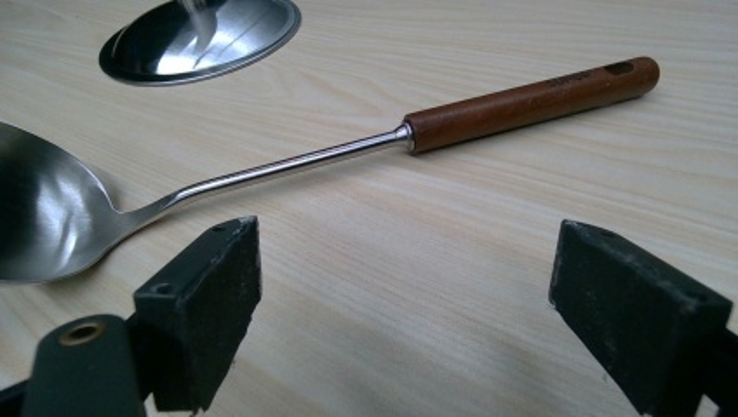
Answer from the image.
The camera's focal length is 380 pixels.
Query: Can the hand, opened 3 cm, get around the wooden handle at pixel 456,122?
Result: yes
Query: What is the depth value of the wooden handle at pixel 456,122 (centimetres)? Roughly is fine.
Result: 17
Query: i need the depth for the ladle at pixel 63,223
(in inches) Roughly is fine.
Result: 6
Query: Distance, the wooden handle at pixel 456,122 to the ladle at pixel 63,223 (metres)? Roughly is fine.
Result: 0.18
